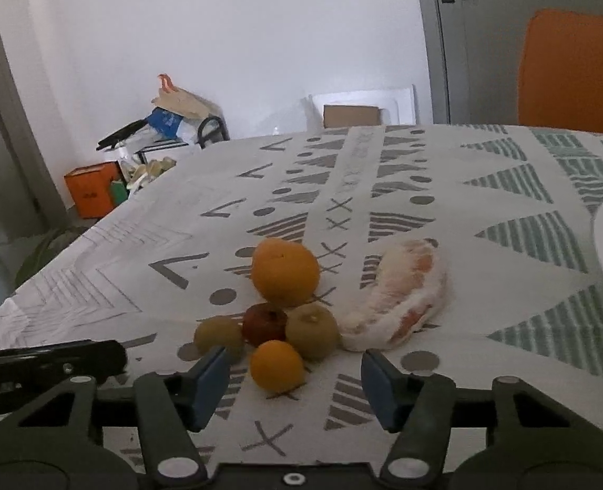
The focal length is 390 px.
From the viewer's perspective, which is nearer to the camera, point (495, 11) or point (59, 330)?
point (59, 330)

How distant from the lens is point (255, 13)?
4.981ft

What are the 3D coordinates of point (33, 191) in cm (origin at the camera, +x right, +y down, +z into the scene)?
(-188.7, -39.9, 228.8)

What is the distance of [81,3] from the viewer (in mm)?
1662

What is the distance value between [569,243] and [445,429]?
0.718 feet

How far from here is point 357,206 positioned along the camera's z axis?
0.298 m

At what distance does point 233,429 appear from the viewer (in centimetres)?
16.5

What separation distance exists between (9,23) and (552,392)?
2897 millimetres

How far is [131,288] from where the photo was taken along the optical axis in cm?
27.4

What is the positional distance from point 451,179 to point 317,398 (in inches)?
9.02

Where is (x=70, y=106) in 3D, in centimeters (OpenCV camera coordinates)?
(-147.3, -90.5, 209.0)

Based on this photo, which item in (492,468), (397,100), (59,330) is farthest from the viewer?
(397,100)

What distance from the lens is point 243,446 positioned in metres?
0.157

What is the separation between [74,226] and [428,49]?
2.340 meters

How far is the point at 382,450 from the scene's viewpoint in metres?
0.143

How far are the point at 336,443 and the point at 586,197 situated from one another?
0.896 feet

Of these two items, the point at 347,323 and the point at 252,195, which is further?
the point at 252,195

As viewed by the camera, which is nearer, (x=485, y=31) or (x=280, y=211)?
(x=280, y=211)

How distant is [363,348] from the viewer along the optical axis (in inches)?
7.44

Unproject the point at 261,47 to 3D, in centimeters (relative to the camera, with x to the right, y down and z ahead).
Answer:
(-17.9, -89.2, 160.9)

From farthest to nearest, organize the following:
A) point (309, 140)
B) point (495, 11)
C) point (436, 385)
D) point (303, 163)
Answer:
point (495, 11), point (309, 140), point (303, 163), point (436, 385)

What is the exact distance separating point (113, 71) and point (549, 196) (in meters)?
2.238

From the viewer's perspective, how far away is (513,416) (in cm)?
6.6
